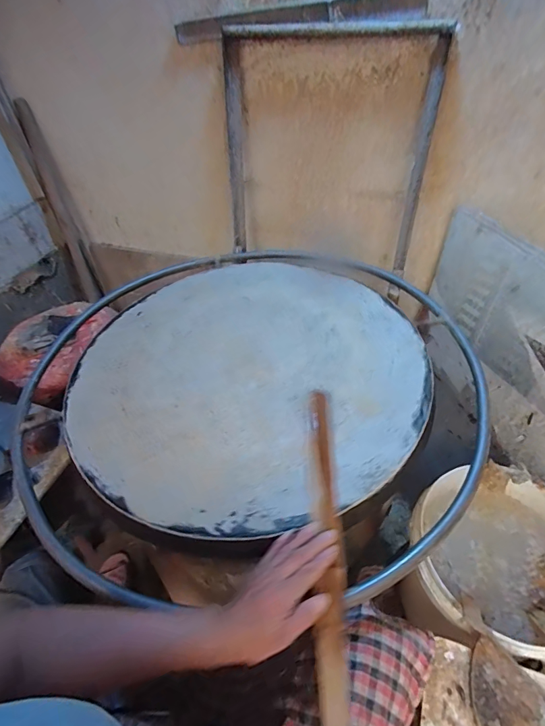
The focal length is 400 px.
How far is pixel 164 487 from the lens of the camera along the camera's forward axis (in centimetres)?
56.4

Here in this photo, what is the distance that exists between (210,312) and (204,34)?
2.038 ft

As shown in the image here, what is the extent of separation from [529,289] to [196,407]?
0.675m

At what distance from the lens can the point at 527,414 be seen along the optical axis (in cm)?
85.2

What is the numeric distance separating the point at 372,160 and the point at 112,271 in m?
0.961

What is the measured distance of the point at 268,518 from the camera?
0.522 meters

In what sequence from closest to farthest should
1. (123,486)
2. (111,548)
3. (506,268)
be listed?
1. (123,486)
2. (506,268)
3. (111,548)

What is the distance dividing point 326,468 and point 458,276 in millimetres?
645

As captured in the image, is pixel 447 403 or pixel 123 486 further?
pixel 447 403

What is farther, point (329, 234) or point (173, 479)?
point (329, 234)

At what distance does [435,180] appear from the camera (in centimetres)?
89.4

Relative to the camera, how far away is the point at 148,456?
1.966ft

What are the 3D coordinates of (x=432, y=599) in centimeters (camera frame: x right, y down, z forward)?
(25.0, 36.9, 61.8)

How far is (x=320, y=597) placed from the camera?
1.421 ft

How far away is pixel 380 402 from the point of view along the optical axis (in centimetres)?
63.7

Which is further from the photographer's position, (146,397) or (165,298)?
(165,298)

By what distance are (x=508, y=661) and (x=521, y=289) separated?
0.632 meters

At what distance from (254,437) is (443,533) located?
0.942 feet

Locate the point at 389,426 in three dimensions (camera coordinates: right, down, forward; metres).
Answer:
(0.178, 0.097, 0.604)

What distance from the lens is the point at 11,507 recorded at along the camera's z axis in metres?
0.785

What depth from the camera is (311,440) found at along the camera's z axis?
0.594m

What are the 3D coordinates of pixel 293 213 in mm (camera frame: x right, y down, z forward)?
(56, -397, 1049)

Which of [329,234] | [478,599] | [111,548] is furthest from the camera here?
[111,548]
